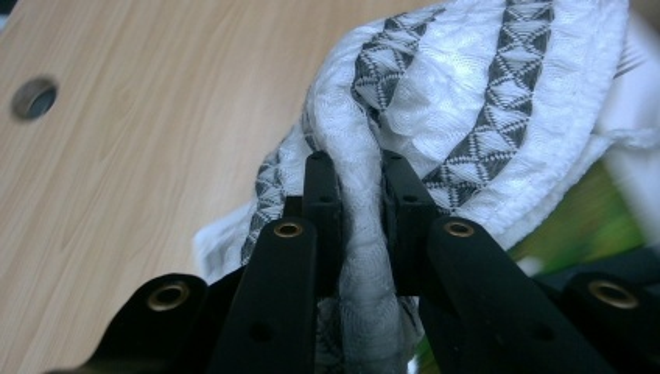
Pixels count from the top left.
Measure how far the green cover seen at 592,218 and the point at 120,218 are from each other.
distance from the green cover seen at 592,218 to the point at 120,218 is roughly 321 millimetres
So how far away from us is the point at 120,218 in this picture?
The photo places the point at 120,218 at a depth of 259 millimetres.
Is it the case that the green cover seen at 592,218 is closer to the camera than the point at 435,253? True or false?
false
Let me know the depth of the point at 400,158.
Seen from the camera, the point at 400,158 lies at a depth of 108 millimetres.
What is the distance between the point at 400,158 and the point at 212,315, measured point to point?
Going straight from the point at 400,158 to the point at 212,315 covers 71 millimetres.
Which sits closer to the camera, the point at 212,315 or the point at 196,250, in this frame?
Between the point at 212,315 and the point at 196,250, the one that comes first in depth is the point at 212,315.
